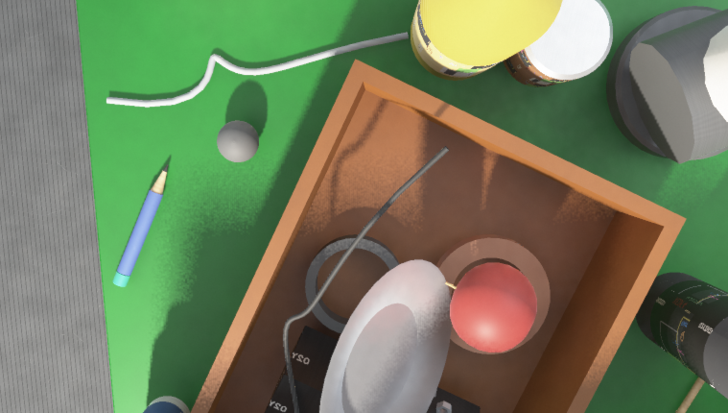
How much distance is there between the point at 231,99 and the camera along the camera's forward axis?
699mm

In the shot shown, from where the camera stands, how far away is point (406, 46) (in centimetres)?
69.1

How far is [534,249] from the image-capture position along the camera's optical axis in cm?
70.6

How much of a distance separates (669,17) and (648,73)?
0.295 feet

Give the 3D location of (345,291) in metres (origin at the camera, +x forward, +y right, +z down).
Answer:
(0.714, -0.018, 0.085)

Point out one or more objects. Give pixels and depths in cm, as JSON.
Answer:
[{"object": "ball", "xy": [238, 141], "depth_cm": 66.3}, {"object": "can", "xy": [566, 43], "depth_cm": 58.0}, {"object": "plate", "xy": [389, 355], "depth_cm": 59.6}]

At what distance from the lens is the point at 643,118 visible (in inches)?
25.45

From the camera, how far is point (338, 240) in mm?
686

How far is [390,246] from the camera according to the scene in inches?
27.88

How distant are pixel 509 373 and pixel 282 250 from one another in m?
0.28

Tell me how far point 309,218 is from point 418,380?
0.622 feet

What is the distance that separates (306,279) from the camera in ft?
2.26

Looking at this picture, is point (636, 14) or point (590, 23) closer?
point (590, 23)

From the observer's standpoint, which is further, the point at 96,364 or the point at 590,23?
the point at 96,364

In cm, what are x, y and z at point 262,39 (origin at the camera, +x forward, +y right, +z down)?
(69.2, -9.8, -16.1)

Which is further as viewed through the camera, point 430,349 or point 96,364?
point 96,364

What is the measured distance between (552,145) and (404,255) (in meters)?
0.18

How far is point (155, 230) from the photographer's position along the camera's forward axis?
713 millimetres
